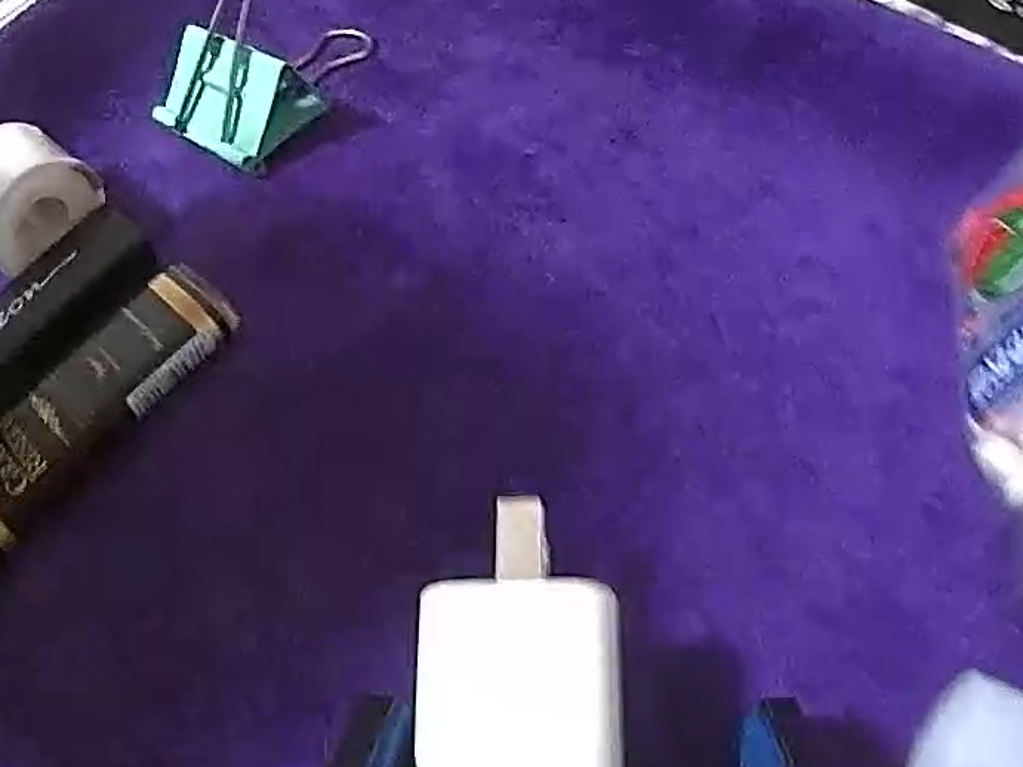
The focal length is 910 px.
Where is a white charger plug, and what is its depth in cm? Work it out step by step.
Position in the image: (514, 702)
Edge pixels: (416, 655), (618, 655)
Apparent span = 618 - 416 = 202 px
Physical span: about 2.5 cm
Distance = focal length * physical span / apparent span = 910 * 2.5 / 202 = 11.3 cm
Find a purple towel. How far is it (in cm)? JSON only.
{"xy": [613, 234], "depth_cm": 17.4}
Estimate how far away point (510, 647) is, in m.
0.11
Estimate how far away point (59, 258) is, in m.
0.17
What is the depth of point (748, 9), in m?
0.17
